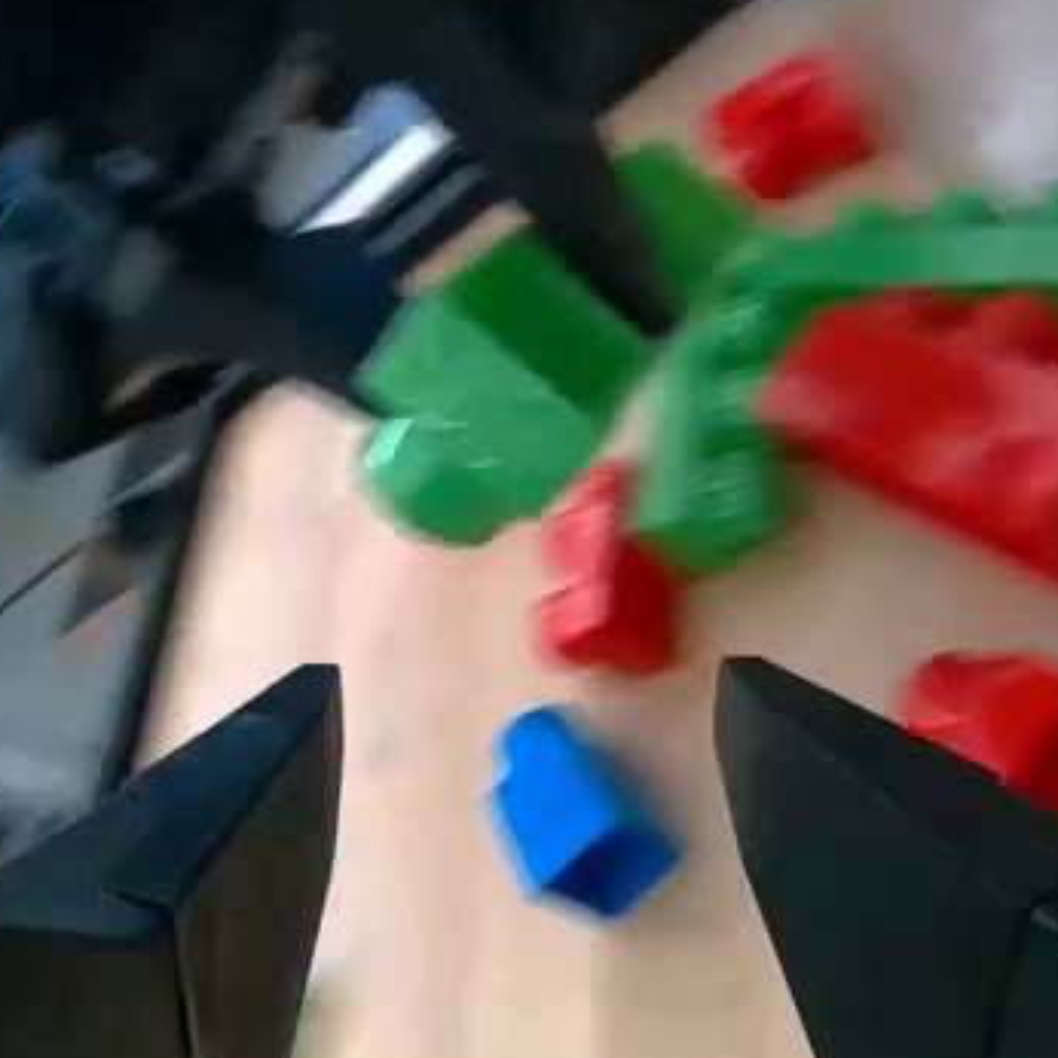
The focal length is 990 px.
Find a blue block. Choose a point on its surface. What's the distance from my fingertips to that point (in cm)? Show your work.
Where the fingertips would meet: at (543, 713), depth ≈ 11.0 cm
Blue block: at (573, 811), depth ≈ 26.4 cm
Ahead = object depth − fingertip depth = 26.4 − 11.0 = 15.4 cm
Right of the fingertips ≈ 2.2 cm
Down from the fingertips ≈ 5.3 cm
Straight-line distance = √(ahead² + right² + down²) = √(15.4² + 2.2² + 5.3²) = 16.4 cm
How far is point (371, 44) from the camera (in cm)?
14.5
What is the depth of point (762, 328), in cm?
31.0
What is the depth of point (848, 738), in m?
0.081
